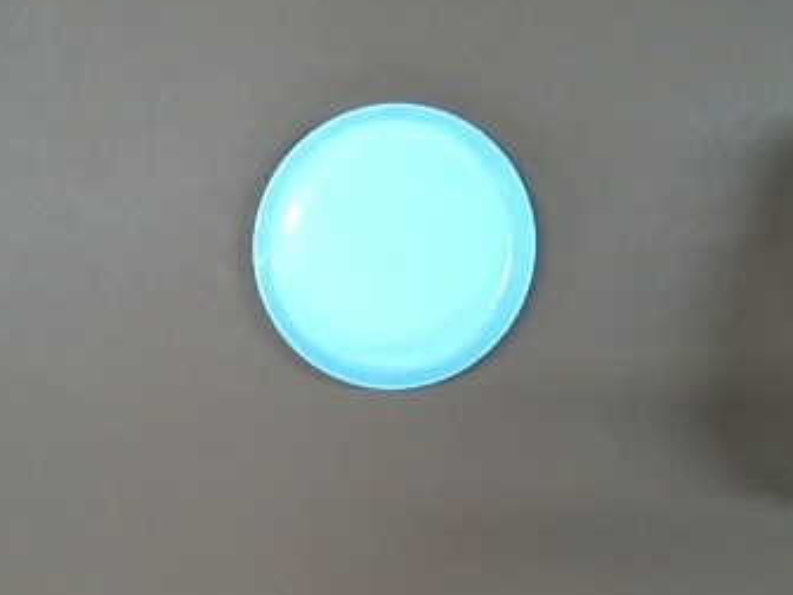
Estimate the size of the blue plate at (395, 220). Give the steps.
True span: about 18.5 cm
Edge pixels: (394, 105), (394, 388)
Span in pixels = 388 - 105 = 283 px
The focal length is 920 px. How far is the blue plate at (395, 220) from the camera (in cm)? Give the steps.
Distance from the camera = focal length * true span / span in pixels = 920 * 18.5 / 283 = 60.1 cm
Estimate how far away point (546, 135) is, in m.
0.603
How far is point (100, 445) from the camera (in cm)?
65.9
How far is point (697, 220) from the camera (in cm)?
60.6
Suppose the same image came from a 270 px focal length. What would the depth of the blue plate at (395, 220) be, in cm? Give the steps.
Distance from the camera = focal length * true span / span in pixels = 270 * 18.5 / 283 = 17.7 cm
